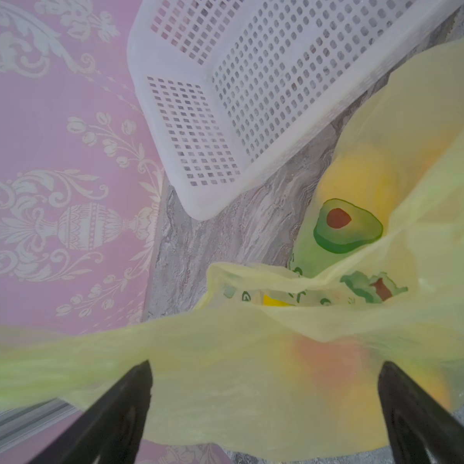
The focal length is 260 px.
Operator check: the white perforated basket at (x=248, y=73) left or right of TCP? left
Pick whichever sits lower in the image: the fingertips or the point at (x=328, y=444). the point at (x=328, y=444)
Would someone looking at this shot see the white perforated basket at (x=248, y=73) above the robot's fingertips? yes
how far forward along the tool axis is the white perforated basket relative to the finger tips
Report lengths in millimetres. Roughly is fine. 341
